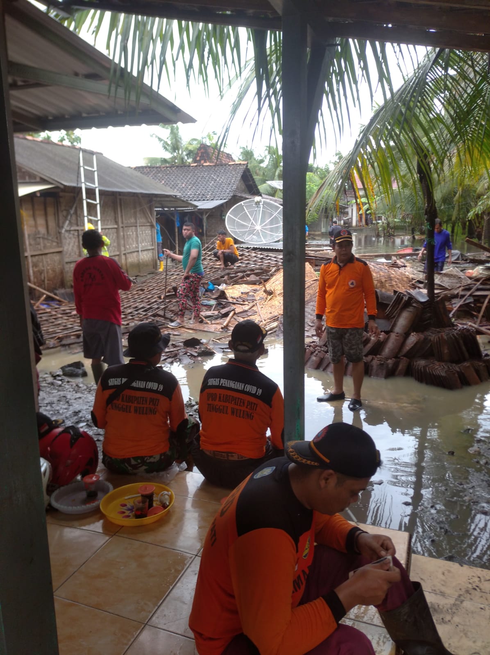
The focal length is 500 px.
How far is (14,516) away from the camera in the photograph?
1.13 meters

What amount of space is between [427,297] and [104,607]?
6.80 metres

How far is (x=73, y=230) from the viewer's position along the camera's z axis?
14711 millimetres

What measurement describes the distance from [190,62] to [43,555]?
3089 millimetres

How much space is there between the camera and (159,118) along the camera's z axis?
16.0 feet

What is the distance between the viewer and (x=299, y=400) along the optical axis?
10.9 feet

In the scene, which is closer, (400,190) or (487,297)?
(400,190)

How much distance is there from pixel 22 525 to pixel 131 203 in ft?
59.4

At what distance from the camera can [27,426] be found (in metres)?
1.16

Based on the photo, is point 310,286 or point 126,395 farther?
point 310,286

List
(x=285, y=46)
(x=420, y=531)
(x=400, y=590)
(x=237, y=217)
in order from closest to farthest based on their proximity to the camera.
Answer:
1. (x=400, y=590)
2. (x=285, y=46)
3. (x=420, y=531)
4. (x=237, y=217)

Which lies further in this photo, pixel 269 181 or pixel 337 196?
pixel 269 181

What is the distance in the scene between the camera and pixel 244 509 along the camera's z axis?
1.70 meters

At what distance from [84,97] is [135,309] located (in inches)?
300

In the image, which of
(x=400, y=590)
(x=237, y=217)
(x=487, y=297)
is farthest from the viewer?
(x=237, y=217)

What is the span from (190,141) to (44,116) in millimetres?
35500

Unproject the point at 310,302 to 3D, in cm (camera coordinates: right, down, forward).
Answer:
(160, -61, 1227)

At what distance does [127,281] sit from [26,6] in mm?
3015

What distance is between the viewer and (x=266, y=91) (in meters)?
3.38

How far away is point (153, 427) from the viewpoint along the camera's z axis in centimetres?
371

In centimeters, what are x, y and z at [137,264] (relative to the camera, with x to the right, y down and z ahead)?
(-400, -235, 1864)

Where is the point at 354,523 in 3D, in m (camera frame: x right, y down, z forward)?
(0.76, 1.37, 3.48)

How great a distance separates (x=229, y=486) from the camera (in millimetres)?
3645
